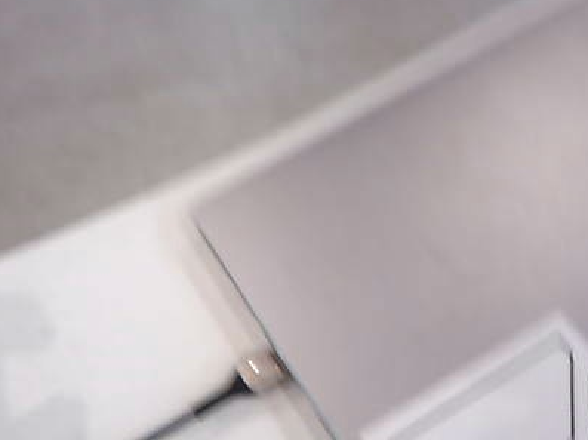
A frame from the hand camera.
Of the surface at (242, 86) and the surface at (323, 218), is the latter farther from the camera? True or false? false
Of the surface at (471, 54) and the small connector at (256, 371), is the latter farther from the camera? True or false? false
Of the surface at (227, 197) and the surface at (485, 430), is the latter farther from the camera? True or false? false
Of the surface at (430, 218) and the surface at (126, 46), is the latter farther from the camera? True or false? true
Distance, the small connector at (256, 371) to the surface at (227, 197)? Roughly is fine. ~8 cm
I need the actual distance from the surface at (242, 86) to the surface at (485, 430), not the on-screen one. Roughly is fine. ~112 cm
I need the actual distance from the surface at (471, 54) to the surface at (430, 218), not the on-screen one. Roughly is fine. ~10 cm
